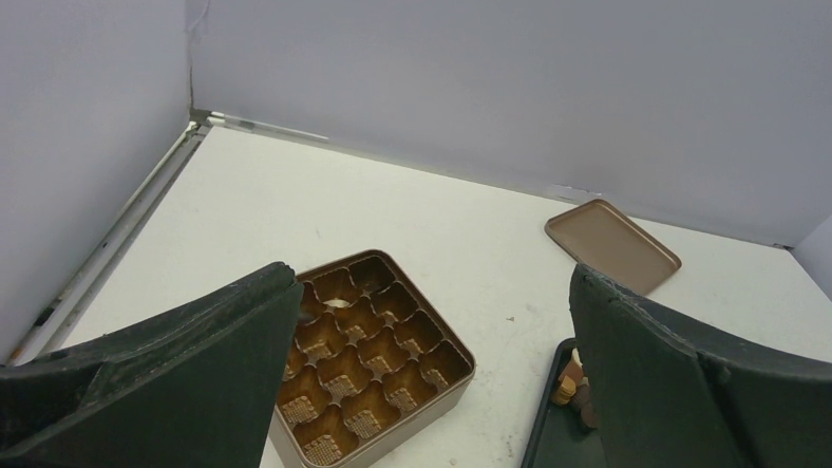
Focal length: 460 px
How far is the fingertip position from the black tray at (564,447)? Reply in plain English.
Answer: I'd put it at 16 inches.
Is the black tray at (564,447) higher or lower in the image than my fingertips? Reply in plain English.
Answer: The black tray at (564,447) is lower in the image.
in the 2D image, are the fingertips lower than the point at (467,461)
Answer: No.
